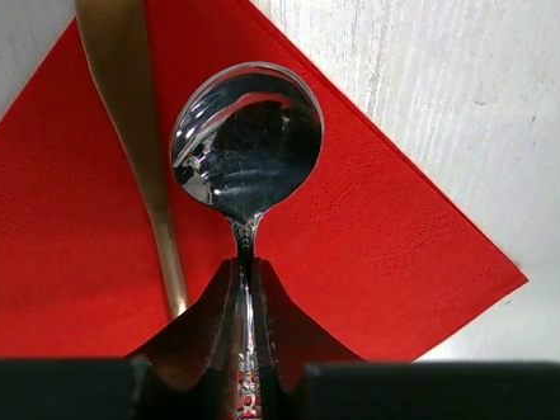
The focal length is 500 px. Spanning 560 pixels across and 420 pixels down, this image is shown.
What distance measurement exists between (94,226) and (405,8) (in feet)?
0.357

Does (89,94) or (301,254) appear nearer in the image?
(89,94)

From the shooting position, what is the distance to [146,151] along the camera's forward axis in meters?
0.138

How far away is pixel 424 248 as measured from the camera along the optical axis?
0.655ft

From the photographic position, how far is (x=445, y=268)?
0.212 metres

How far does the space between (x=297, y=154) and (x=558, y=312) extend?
8.40 inches

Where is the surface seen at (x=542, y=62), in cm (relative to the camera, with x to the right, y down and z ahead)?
(8.1, -4.6, 15.9)

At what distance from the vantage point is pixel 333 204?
0.171 metres

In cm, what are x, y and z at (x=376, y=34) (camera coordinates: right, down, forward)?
(2.6, -4.8, 13.8)

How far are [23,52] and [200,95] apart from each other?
4.4cm

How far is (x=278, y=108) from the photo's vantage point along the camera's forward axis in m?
0.115

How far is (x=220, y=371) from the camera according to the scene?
71mm

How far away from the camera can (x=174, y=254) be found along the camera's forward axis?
162 mm

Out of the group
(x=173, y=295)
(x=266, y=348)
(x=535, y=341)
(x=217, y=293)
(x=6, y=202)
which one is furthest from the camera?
(x=535, y=341)

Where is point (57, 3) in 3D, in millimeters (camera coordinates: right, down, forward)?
(-51, -47, 110)

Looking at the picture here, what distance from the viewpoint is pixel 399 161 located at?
0.168m

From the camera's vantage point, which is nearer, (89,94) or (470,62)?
(89,94)

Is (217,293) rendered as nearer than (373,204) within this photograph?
Yes

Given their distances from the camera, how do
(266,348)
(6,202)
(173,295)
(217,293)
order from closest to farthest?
(266,348), (217,293), (6,202), (173,295)

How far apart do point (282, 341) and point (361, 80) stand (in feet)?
0.289

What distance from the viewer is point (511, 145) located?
7.00 inches

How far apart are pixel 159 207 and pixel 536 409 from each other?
0.129m

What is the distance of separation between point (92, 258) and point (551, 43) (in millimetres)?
157
